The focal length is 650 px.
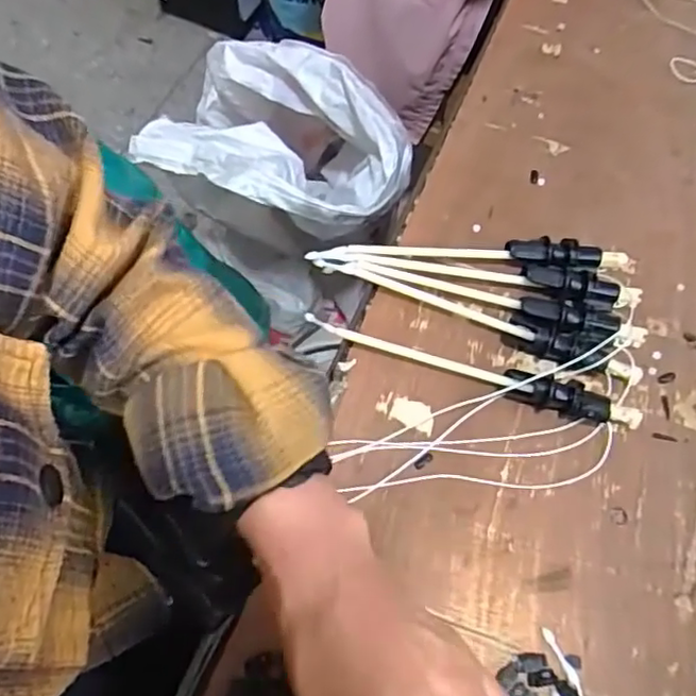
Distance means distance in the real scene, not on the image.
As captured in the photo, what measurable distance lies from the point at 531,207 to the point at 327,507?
1.064 ft

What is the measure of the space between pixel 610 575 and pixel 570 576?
24mm

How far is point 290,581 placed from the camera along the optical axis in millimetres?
255

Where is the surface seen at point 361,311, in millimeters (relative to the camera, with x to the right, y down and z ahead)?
(10, -25, 453)

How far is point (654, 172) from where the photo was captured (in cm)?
52.4

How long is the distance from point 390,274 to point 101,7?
1.502 meters

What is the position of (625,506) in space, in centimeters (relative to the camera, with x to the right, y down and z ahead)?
(17.0, 9.7, 40.4)

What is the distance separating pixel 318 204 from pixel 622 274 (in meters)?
0.274

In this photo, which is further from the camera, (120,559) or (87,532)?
(120,559)

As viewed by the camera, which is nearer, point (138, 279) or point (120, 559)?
point (138, 279)

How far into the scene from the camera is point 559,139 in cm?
53.6

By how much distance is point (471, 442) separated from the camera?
41.3 centimetres

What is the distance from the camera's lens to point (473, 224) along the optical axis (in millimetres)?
491

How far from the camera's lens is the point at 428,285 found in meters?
0.449

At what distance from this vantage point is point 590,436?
0.418 meters

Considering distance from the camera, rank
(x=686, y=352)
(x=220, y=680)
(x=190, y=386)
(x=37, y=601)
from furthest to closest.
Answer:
(x=686, y=352), (x=220, y=680), (x=190, y=386), (x=37, y=601)

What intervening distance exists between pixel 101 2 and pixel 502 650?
170.3 centimetres

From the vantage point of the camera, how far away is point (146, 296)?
278mm

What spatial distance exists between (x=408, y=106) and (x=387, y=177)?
345 mm

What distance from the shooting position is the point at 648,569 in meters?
0.388

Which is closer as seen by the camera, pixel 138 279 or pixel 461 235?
pixel 138 279

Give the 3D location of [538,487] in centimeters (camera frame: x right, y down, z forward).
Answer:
(11.7, 8.6, 40.4)

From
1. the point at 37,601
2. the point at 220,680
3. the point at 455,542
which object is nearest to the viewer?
the point at 37,601
